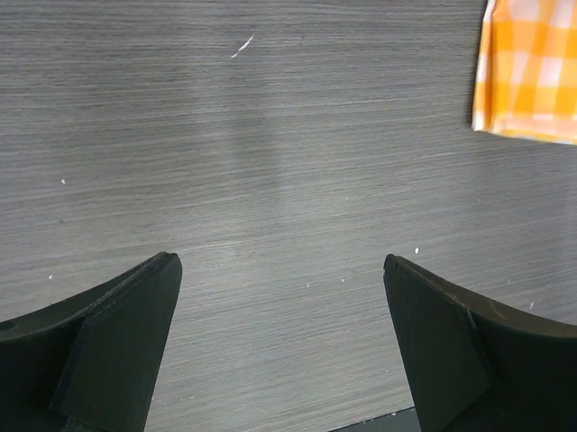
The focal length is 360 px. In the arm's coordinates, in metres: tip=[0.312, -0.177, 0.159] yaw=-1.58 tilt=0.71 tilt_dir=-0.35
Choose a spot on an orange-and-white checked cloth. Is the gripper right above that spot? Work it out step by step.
Orange-and-white checked cloth: pixel (526, 87)
Going straight down, the gripper lands at: (232, 204)
Gap right in the picture: about 0.267 m
Gap up in the picture: about 0.099 m
Picture right, in the arm's axes = (cos(yaw), sin(yaw)) = (cos(-1.58), sin(-1.58)) = (-0.009, -1.000)
Picture up, in the arm's axes = (-sin(yaw), cos(yaw)) = (1.000, -0.009)
Move = gap right * picture right + gap up * picture up = 0.267 * (-0.009, -1.000) + 0.099 * (1.000, -0.009) = (0.097, -0.268) m
New position = tip + move = (0.312, -0.177) + (0.097, -0.268) = (0.409, -0.445) m
Distance to move = sqrt(0.097^2 + (-0.268)^2) = 0.285 m
Lined up (within 0.02 m)? 0.285 >= 0.02, so no
